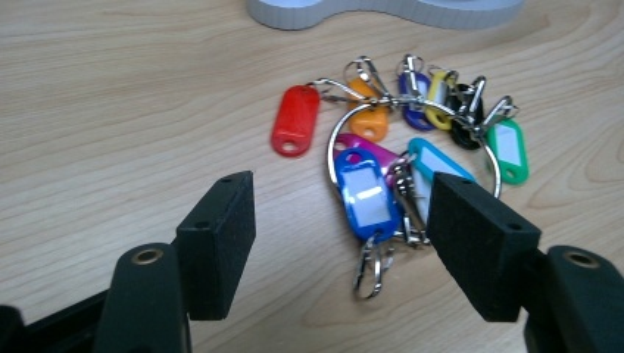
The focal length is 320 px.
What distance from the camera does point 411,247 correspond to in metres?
0.143

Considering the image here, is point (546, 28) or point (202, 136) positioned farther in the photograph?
point (546, 28)

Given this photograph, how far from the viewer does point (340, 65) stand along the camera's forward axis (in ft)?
0.673

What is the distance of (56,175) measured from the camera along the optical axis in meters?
0.146

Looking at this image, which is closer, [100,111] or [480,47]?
[100,111]

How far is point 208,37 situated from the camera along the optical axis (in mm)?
207

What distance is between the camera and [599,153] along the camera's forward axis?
188 millimetres

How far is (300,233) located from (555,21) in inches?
11.06

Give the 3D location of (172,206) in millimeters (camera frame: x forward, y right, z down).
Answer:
(145, -63, 14)

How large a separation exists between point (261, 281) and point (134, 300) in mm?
81

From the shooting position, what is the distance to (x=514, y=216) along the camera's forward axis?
73 millimetres

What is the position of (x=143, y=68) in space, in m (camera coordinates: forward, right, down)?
(0.186, -0.099, -0.064)

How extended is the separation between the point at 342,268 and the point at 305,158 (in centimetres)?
5.9

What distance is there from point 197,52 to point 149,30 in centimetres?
3.9

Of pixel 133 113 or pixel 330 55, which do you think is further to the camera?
pixel 330 55

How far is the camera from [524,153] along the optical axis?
0.583 ft

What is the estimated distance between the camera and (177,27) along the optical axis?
0.209 metres
